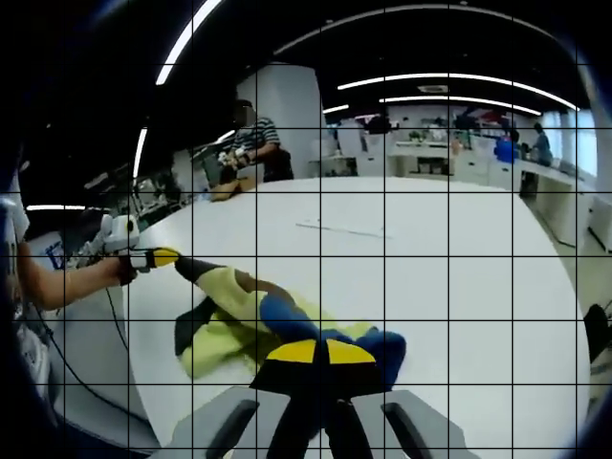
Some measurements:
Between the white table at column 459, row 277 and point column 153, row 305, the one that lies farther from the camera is point column 153, row 305.
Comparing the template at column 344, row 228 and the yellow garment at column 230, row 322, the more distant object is the template.
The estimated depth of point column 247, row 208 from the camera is 88.7 cm.
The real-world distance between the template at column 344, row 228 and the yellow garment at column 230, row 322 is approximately 35.2 cm.
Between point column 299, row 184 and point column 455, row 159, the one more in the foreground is point column 299, row 184.
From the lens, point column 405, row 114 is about 416.5 cm away.
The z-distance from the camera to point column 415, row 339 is 20.3 cm.
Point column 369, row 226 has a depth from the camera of 48.9 cm.
